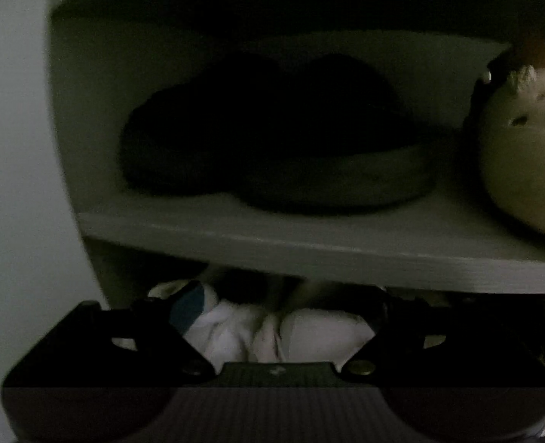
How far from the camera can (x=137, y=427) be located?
38mm

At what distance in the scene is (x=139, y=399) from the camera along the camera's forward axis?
45 millimetres

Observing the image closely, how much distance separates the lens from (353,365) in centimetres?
5.6

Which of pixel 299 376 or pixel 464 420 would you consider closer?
pixel 464 420

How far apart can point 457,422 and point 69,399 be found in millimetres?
79

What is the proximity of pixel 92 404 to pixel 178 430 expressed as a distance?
0.02m

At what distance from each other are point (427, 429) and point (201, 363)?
5.1cm

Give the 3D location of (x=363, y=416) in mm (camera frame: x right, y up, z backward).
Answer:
(16, -36, -41)

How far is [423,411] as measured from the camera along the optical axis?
0.129ft

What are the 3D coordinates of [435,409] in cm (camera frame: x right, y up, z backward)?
(3.1, -3.6, -3.9)

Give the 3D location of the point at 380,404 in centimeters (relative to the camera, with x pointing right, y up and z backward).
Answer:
(2.0, -3.5, -4.3)

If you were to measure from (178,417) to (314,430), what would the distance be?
0.083ft

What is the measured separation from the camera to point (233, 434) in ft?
0.13

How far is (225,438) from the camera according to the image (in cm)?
3.8

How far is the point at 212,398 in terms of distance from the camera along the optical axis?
0.05 meters

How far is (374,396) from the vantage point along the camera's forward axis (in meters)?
0.04

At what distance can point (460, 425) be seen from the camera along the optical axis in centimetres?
3.3
